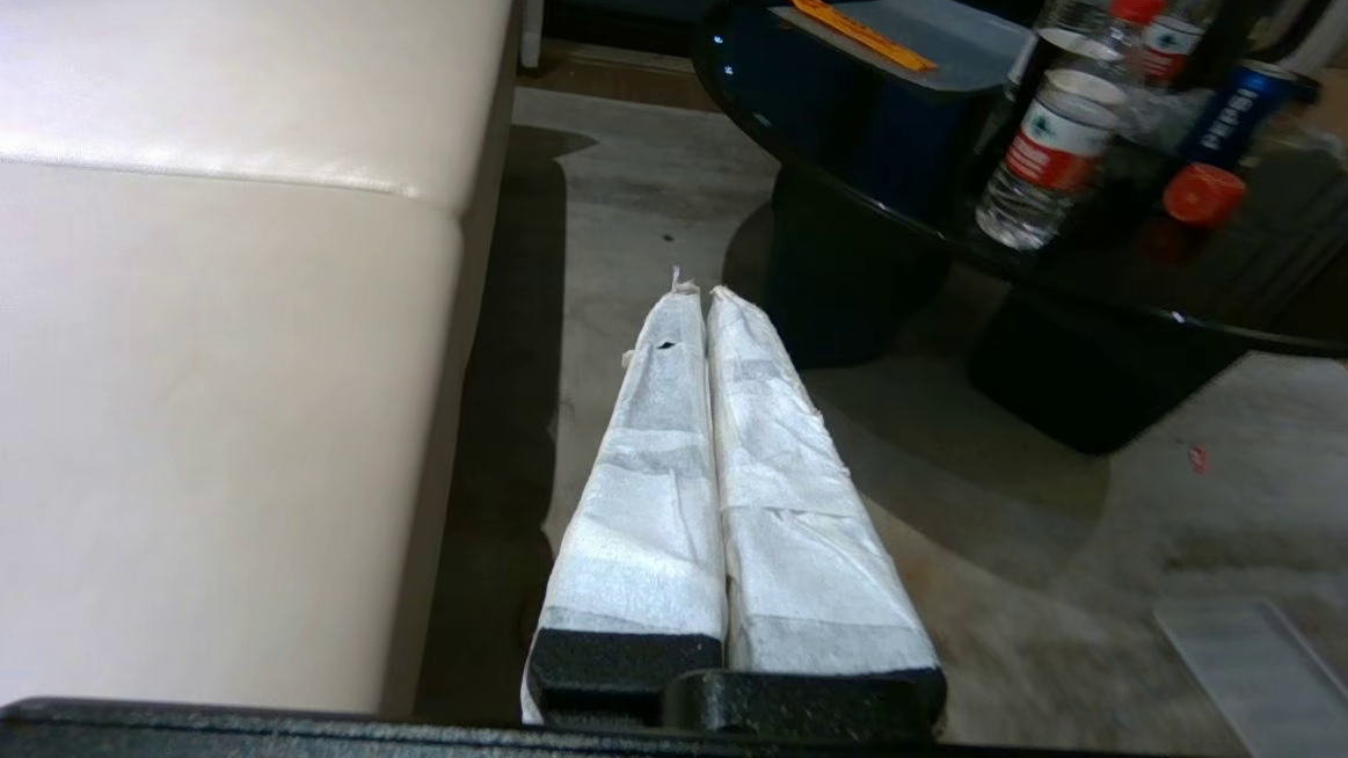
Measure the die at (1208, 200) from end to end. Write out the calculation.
Real size: about 6.4 cm
Edge pixels: (1179, 173), (1226, 217)
Size in pixels = sqrt((1226 - 1179)^2 + (217 - 173)^2) = 64 px
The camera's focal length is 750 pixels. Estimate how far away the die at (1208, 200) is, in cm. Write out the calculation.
Depth = focal length * real size / size in pixels = 750 * 6.4 / 64 = 75.0 cm
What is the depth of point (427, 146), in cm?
66.2
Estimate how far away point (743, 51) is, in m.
0.953
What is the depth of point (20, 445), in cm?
35.6
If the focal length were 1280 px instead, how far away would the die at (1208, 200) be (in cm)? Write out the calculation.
Depth = focal length * real size / size in pixels = 1280 * 6.4 / 64 = 128.0 cm
